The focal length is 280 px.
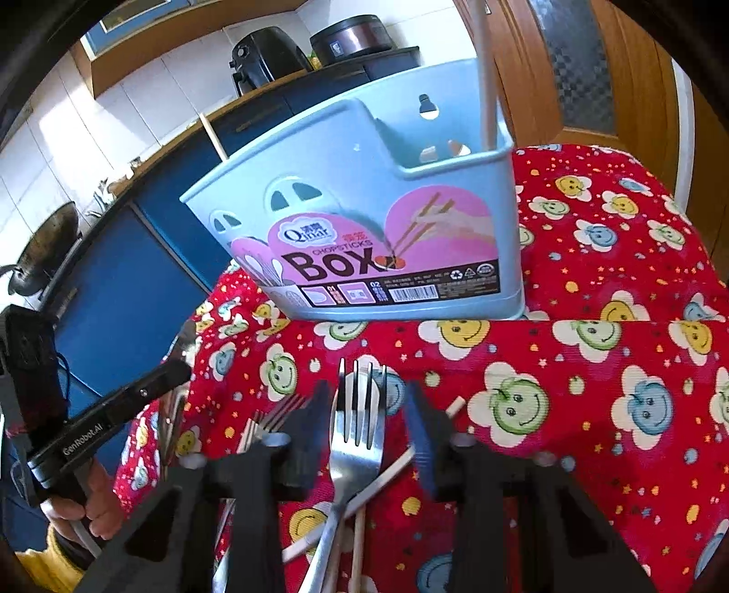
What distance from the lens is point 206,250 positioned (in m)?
0.553

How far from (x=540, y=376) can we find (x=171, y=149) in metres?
0.674

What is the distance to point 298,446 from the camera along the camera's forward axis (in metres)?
0.079

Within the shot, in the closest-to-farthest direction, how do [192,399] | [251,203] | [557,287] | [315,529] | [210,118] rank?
1. [315,529]
2. [251,203]
3. [557,287]
4. [192,399]
5. [210,118]

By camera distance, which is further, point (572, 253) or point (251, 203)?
point (572, 253)

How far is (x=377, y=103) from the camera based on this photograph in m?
0.122

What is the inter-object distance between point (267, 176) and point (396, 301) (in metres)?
0.098

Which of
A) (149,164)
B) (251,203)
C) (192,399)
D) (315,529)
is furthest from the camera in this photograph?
(149,164)

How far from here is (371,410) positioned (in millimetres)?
134

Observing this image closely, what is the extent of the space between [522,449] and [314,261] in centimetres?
14.0

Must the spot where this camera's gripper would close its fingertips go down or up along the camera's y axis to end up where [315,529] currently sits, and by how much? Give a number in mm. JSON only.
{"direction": "down", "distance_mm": 67}

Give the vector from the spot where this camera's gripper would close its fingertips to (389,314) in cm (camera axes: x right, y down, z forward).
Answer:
(1.4, -3.8, 4.3)

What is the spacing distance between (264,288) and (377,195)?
0.406 ft

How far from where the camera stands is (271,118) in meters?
0.552

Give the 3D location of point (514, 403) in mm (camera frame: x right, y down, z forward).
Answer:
(69, 40, 112)

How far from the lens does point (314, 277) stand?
0.162 meters

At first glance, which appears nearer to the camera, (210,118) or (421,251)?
(421,251)

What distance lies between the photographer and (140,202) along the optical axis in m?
0.401

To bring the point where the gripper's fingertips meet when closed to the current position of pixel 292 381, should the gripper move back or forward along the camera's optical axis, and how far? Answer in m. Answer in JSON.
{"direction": "forward", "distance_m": 0.050}

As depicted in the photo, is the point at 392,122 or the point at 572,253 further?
the point at 572,253

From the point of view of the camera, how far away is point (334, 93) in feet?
2.134

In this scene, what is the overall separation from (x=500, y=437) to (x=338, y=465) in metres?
0.078

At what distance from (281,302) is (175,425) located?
0.129 metres

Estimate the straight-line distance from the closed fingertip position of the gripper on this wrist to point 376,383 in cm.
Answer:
2.0

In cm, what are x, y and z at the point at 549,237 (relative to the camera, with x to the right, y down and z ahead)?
(14.2, -6.1, 17.7)

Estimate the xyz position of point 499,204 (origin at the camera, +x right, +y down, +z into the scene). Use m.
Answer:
(0.055, -0.046, 0.099)

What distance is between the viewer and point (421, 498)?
10.8cm
